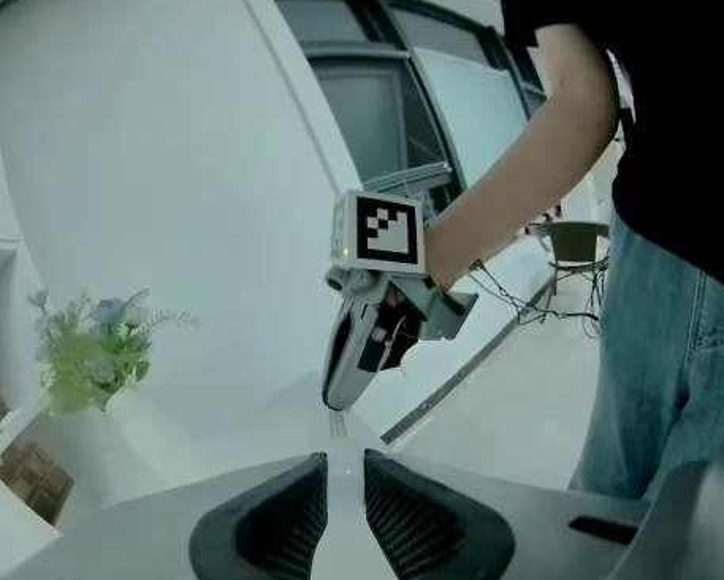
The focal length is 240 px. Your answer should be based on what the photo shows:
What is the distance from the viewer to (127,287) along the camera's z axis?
0.488 m

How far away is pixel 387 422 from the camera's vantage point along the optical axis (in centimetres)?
99.3

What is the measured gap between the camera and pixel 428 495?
55 mm

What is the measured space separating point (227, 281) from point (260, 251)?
5.26 inches

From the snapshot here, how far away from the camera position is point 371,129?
1423mm

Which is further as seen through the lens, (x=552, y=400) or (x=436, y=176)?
(x=436, y=176)

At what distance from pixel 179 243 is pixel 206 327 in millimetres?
254

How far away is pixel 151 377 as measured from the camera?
521 mm

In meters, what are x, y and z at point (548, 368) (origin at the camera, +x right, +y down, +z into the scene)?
(1.038, 0.384, 1.108)

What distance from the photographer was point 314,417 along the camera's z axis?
0.340m

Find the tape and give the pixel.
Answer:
[346, 485]

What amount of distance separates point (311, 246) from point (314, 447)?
61.5cm

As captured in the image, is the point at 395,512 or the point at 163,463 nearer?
the point at 395,512

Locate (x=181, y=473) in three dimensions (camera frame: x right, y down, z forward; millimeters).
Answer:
(-228, 224, 196)

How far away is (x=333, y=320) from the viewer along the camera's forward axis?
0.830 metres

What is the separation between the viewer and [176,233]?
1.827ft

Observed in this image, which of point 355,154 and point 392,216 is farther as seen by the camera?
point 355,154

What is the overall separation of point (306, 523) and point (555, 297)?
6.810ft
